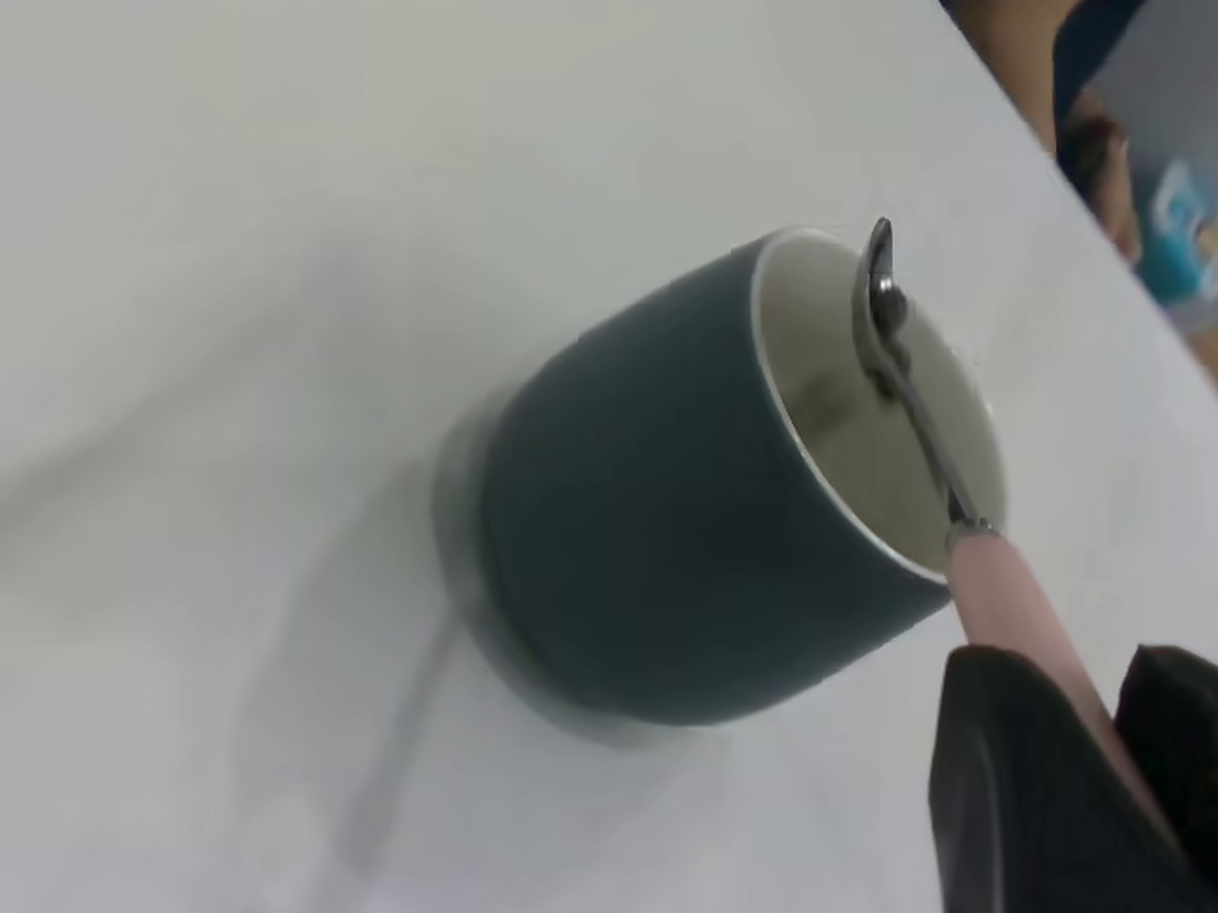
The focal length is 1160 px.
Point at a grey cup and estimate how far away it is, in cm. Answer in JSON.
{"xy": [668, 533], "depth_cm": 21.8}
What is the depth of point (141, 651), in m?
0.202
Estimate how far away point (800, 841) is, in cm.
29.0
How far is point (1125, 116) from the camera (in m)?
1.417
